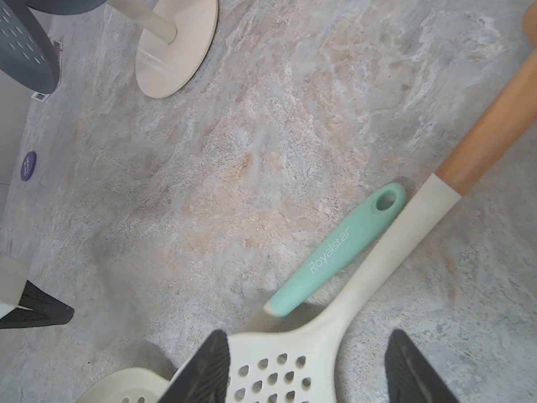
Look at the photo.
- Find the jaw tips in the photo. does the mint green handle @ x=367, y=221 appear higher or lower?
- Higher
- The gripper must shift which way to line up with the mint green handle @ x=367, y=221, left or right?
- Right
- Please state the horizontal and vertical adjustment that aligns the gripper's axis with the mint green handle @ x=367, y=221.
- 3.7 centimetres to the right, 2.1 centimetres down
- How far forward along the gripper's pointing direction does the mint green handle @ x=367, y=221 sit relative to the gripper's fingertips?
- 9.1 centimetres
